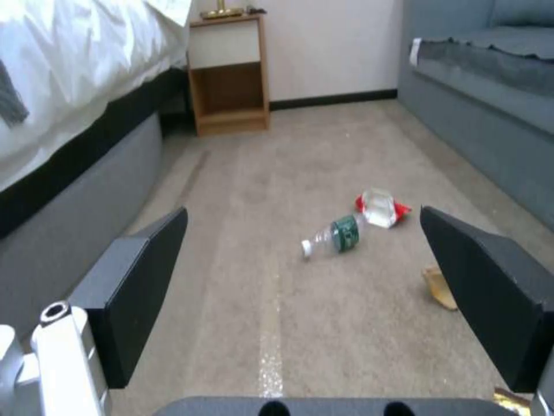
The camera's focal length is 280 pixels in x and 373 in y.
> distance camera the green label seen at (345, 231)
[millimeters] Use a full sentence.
The distance between the lens and the green label seen at (345, 231) is 721 mm.
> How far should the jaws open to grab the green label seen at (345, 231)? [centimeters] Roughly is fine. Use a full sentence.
Edge to edge, the green label seen at (345, 231) spans 7 cm.
